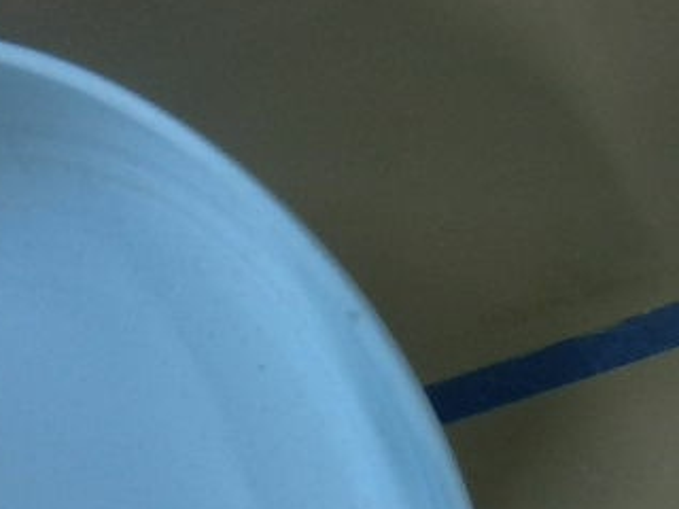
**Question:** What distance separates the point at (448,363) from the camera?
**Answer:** approx. 21.9 cm

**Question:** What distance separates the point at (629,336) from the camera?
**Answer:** approx. 21.3 cm

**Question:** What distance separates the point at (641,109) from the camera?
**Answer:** approx. 20.8 cm

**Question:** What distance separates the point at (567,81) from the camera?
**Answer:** approx. 21.0 cm

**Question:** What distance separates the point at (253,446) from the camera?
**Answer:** approx. 20.1 cm

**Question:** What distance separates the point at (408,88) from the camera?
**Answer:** approx. 21.5 cm

